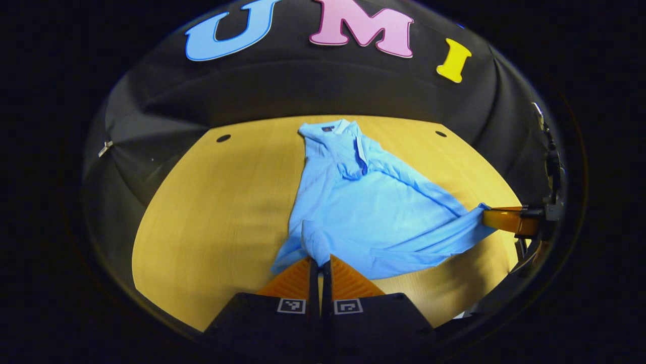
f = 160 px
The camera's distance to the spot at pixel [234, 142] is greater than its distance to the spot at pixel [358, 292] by 35.4 centimetres.
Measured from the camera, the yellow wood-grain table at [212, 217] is 23.2 centimetres away.
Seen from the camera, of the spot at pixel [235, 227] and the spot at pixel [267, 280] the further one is the spot at pixel [235, 227].
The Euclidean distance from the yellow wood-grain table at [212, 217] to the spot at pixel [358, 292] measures 26.5 centimetres.
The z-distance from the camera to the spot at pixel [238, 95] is 40.8 centimetres.
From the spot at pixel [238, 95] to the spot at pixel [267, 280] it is 57.3 centimetres.
